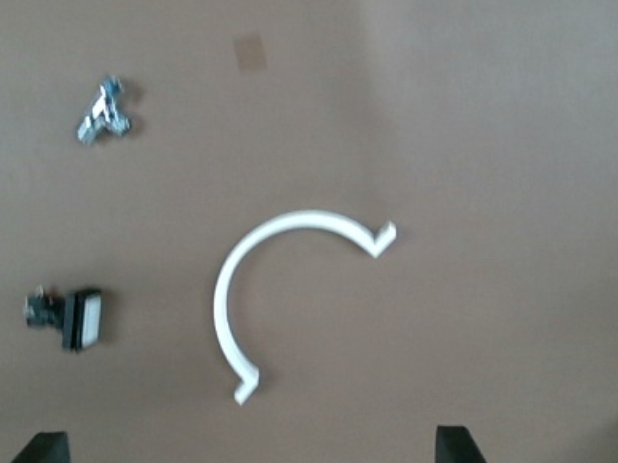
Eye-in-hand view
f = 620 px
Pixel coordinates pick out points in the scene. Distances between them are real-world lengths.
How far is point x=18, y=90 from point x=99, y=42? 83 millimetres.
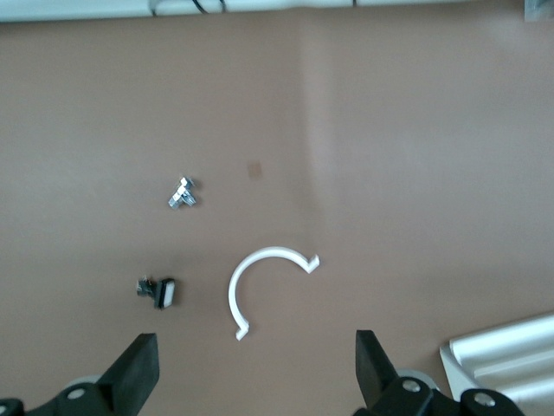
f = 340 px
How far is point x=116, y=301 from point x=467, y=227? 648 millimetres.
